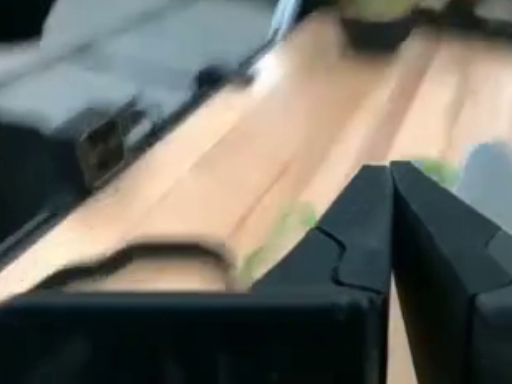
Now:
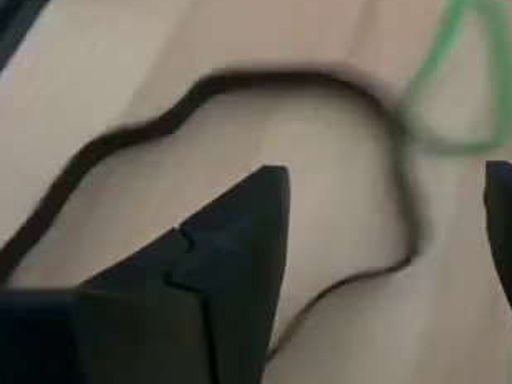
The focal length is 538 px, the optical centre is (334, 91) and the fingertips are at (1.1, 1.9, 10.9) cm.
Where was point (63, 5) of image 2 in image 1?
[71, 220]
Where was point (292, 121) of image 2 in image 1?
[175, 273]
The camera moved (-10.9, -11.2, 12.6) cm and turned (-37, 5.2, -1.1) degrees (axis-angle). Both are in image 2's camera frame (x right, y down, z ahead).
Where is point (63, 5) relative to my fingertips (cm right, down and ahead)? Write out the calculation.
Same point in image 1: (71, 220)
Lens distortion: small
Corrected for the turn = (71, 220) rotated by (37, -5.2, 1.1) degrees = (-13, -153)
Shift in y = -153 - 5 = -158 px
Pixels from centre = -153 - 91 = -244 px
Depth = (focal length · move down - pixels from centre · move ahead) / shift = (538 · (-11.2) - (-244) · 12.6) / (-158) = (-6025.6 - (-3074.4)) / (-158) = -2951.2 / (-158) = 18.7 cm
Right of the camera = (x - centre x) · depth / focal length = (63 - 334) · 18.7 / 538 = -9.4 cm
Down from the camera = (y - centre y) · depth / focal length = (5 - 91) · 18.7 / 538 = -3.0 cm
Offset = (right, down, depth) - fingertips = (-9.4, -3.0, 18.7) - (1.1, 1.9, 10.9) = (-10.5, -4.9, 7.8) cm
Between the fingers? no
